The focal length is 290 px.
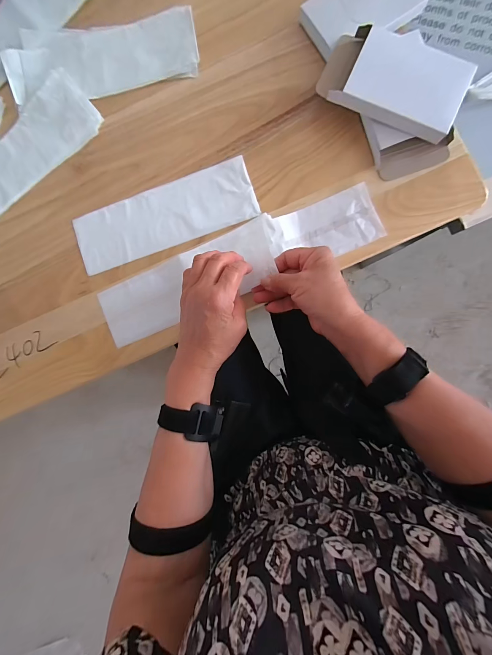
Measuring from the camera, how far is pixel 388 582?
0.526ft

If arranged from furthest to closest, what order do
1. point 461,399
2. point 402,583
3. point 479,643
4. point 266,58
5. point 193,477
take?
1. point 266,58
2. point 193,477
3. point 461,399
4. point 402,583
5. point 479,643

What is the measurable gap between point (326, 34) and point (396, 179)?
198 mm

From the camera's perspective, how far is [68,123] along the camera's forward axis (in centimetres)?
38.4

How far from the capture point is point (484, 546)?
0.548 feet

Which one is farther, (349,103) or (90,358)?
(90,358)

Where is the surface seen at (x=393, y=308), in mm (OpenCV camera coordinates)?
(452, -60, 884)

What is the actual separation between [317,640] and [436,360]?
902 mm

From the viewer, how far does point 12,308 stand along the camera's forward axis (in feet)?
1.311

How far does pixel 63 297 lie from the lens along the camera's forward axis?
0.393m

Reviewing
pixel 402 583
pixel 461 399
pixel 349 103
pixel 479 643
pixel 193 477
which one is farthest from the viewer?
pixel 349 103

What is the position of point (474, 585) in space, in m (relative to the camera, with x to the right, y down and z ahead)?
(0.115, 0.129, 0.150)

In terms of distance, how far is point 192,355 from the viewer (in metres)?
0.288

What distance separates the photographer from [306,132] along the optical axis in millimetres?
368

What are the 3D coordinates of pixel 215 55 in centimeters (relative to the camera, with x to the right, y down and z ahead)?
(-4.1, -36.5, 37.0)

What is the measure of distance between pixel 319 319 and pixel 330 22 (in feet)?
1.217

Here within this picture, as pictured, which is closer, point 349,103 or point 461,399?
point 461,399

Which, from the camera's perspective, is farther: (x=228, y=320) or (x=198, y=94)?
(x=198, y=94)

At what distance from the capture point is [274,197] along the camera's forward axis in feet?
1.208

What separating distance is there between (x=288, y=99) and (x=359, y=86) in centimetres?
9.2

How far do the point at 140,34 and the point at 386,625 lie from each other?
24.70 inches

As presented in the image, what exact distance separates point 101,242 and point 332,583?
424 mm

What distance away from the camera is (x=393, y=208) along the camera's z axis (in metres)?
0.358
